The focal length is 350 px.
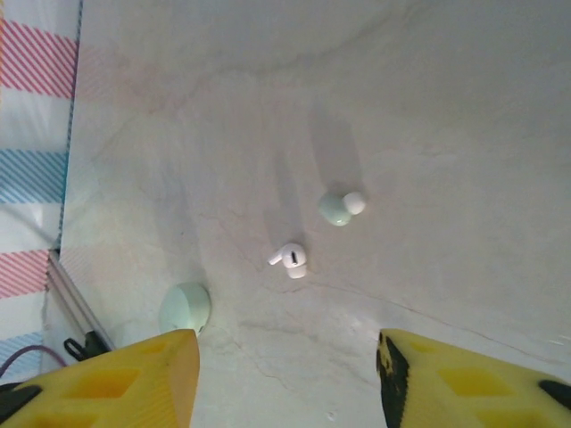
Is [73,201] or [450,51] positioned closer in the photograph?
[450,51]

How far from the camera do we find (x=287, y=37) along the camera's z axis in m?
0.230

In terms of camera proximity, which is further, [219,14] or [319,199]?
[219,14]

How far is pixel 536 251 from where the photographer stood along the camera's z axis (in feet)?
0.476

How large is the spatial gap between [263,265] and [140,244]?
190 millimetres

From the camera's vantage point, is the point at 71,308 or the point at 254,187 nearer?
the point at 254,187

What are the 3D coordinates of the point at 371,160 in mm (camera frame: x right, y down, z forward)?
(50, -30, 194)

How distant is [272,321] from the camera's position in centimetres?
25.0

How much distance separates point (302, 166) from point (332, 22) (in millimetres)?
87

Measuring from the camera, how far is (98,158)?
1.477 feet

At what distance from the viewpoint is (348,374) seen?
20.9cm

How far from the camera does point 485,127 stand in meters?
0.156

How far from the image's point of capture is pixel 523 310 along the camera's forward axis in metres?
0.149

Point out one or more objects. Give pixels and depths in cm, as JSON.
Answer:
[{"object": "mint earbud", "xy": [340, 207], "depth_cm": 19.6}, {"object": "mint case", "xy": [185, 307], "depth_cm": 28.1}, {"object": "white earbud", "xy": [290, 259], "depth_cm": 22.1}]

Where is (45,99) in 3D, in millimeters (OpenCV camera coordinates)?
(-356, -175, 524)

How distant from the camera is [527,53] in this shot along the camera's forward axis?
14.4cm

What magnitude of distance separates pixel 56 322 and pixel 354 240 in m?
0.612

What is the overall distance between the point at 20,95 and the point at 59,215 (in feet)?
0.655
